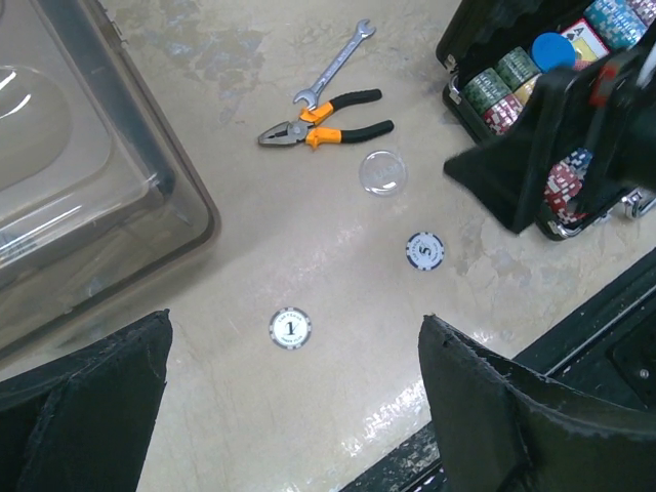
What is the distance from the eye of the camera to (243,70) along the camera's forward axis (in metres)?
0.47

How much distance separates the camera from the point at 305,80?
476 mm

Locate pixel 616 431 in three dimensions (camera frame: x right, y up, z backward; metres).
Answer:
(0.035, -0.023, -0.054)

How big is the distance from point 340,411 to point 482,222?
24.4 cm

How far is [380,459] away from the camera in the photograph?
417 mm

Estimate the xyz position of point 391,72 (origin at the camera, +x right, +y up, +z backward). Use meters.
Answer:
(0.070, 0.193, -0.492)

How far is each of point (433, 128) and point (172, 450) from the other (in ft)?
1.36

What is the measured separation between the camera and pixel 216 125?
1.487 feet

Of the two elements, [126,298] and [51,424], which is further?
[126,298]

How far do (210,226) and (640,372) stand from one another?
18.00 inches

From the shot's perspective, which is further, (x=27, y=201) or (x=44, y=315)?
(x=44, y=315)

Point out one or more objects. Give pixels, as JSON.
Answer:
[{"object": "tabletop", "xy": [216, 246]}]

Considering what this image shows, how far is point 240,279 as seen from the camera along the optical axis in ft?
1.41

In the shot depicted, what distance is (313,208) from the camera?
17.76 inches

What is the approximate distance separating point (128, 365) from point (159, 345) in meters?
0.02

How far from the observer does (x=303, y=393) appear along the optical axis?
418 mm

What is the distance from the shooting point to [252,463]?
1.313ft

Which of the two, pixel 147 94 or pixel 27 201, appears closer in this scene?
pixel 27 201
